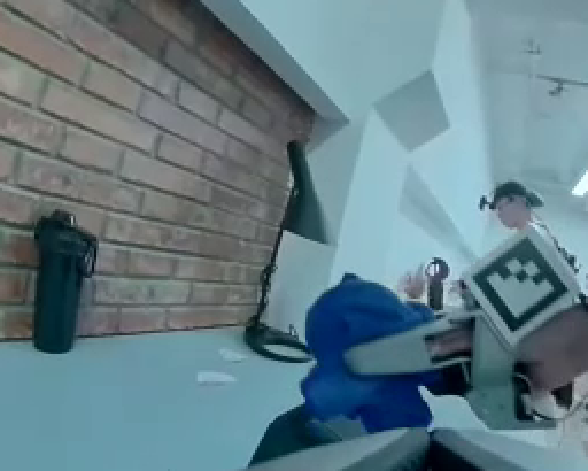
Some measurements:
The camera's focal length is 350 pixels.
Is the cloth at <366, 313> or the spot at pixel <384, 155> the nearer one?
The cloth at <366, 313>
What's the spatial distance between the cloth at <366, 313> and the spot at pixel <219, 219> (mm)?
Approximately 674 mm
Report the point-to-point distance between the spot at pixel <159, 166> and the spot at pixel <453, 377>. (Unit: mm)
Approximately 693 mm
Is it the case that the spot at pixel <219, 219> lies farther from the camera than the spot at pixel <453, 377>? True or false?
True
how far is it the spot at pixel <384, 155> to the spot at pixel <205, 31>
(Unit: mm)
Approximately 689 mm
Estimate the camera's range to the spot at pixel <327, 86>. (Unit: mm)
Approximately 923 mm
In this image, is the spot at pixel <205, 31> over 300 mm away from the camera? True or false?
True
